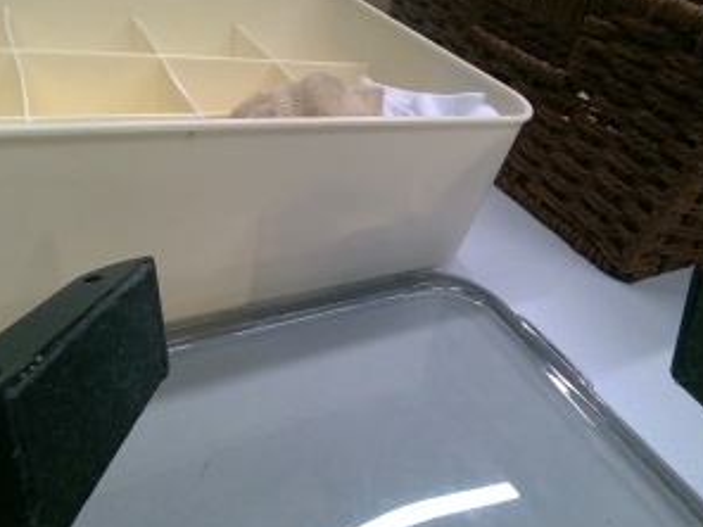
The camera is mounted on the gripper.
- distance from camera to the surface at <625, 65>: 23.5 centimetres
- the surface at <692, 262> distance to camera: 28.5 centimetres
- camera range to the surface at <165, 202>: 14.1 centimetres
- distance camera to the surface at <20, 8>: 25.3 centimetres
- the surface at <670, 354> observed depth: 22.2 centimetres
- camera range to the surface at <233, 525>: 12.8 centimetres
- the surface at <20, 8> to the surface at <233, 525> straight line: 26.3 centimetres
